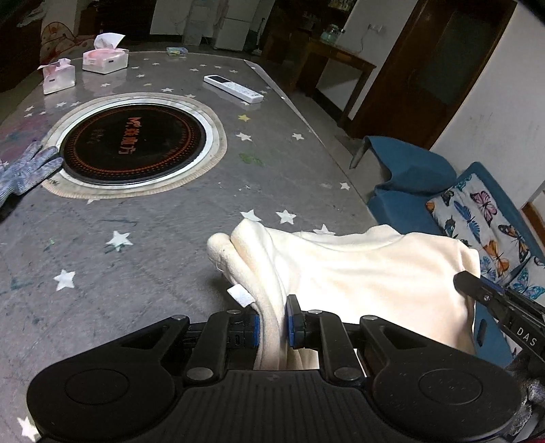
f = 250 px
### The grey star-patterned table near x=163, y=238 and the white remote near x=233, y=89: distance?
Approximately 412 millimeters

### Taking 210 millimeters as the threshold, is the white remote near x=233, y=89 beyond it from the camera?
Yes

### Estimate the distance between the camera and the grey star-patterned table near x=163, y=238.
Approximately 229 millimeters

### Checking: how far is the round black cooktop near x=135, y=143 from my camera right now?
Approximately 304 millimeters

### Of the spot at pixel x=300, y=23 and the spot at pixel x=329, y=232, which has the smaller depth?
The spot at pixel x=329, y=232

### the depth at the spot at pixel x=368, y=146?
Approximately 1081 millimeters

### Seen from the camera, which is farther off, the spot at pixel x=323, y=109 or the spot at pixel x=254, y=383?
The spot at pixel x=323, y=109

